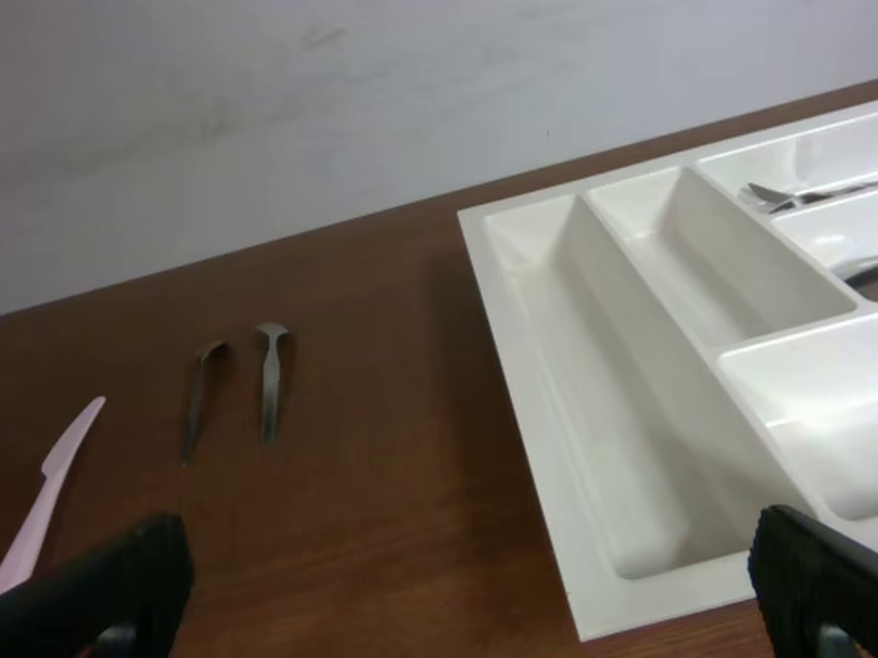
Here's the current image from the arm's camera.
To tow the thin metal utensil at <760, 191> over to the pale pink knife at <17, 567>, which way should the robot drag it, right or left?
Left

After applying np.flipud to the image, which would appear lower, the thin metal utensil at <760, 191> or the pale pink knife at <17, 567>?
The thin metal utensil

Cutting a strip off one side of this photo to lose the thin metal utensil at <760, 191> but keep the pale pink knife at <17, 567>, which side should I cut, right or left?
Right

